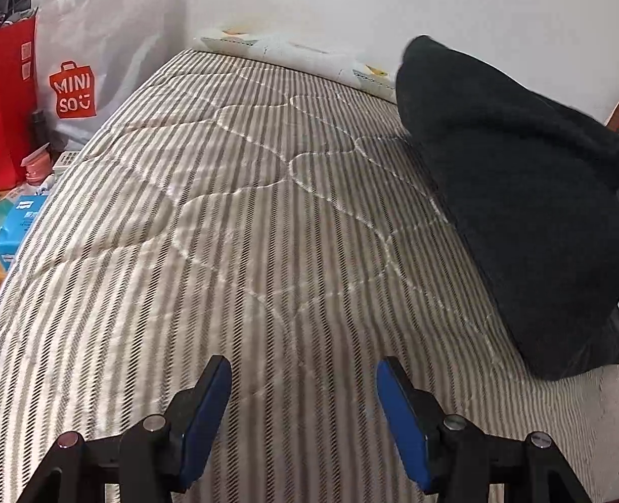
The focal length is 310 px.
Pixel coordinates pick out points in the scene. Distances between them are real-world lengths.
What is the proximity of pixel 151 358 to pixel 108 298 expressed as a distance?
0.132 ft

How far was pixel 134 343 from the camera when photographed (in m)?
0.124

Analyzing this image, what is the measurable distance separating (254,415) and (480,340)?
0.167 meters

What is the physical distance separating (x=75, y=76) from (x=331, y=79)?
16.10 inches

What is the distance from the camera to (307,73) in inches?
17.90

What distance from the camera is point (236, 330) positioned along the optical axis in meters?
0.147

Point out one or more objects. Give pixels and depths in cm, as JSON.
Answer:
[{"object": "striped mattress", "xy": [218, 245], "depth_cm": 17.7}]

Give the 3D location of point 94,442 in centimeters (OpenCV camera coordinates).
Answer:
(-6.1, 5.2, 6.0)

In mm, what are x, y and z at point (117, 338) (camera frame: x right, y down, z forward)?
(-90, 39, 122)

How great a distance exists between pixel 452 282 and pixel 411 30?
0.479 meters

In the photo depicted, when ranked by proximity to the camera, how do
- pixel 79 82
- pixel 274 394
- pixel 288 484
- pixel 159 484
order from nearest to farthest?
1. pixel 159 484
2. pixel 288 484
3. pixel 274 394
4. pixel 79 82

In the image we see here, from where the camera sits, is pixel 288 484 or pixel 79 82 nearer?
pixel 288 484

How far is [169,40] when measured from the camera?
1.295 ft

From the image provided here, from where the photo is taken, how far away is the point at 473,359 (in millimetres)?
182

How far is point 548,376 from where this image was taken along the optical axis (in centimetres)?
19.1

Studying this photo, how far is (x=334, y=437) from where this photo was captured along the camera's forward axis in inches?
4.97

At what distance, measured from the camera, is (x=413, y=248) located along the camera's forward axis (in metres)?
0.238

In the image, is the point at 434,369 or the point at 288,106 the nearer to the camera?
the point at 434,369
